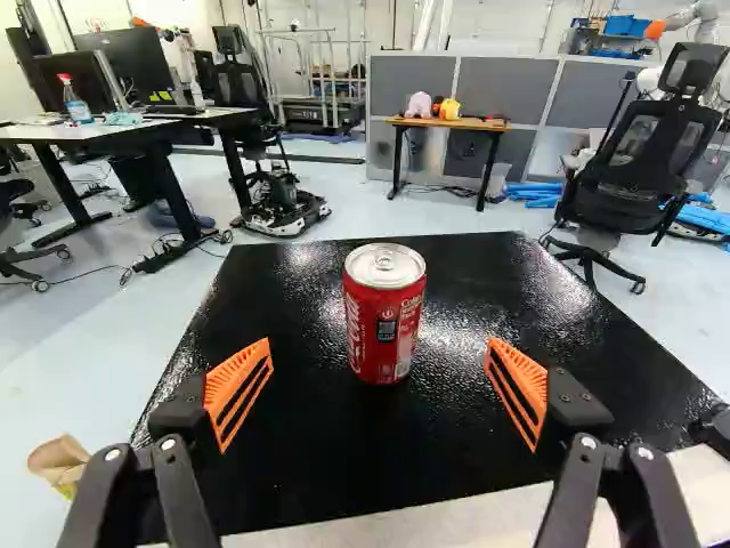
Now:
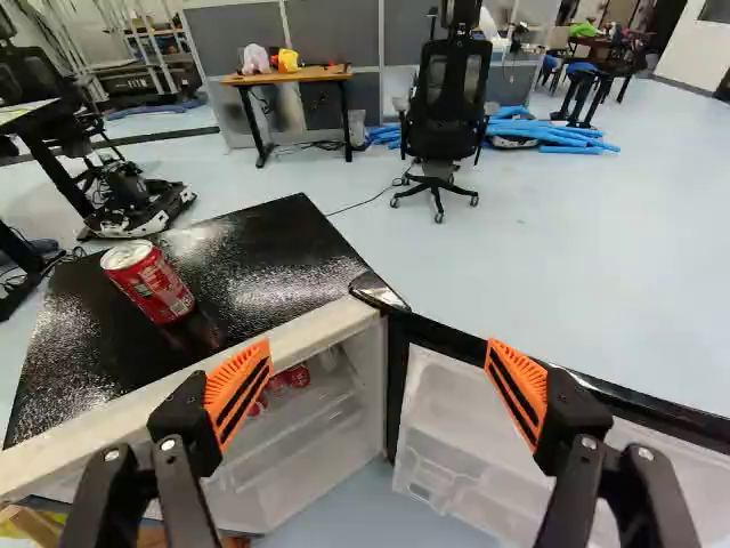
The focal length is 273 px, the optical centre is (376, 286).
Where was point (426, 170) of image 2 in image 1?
[580, 238]
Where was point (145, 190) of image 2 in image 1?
[295, 197]
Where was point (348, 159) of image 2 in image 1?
[479, 208]
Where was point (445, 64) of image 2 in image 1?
[653, 127]
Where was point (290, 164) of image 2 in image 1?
[419, 202]
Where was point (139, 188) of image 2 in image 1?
[291, 195]
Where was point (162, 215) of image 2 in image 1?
[300, 221]
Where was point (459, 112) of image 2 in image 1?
[655, 182]
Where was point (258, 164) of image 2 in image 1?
[389, 197]
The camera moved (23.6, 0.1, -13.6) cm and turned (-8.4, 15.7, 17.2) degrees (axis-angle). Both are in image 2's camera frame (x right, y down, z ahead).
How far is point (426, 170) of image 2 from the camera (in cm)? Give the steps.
Match in image 1: (580, 238)
Lens distortion: small
Corrected for the turn = (580, 238) rotated by (8.4, -15.7, -17.2) degrees = (463, 162)
Shift in x = 463 - 426 = 37 px
Pixels from centre = 463 - 376 = 87 px
Depth = (focal length * move right - pixels from centre * move ahead) / shift = (273 * 23.6 - 87 * (-13.6)) / 37 = (6442.8 - (-1183.2)) / 37 = 7626 / 37 = 206.1 cm
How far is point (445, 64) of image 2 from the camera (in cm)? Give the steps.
Match in image 1: (653, 127)
Lens distortion: too large to triangulate
Estimated depth: about 142.4 cm
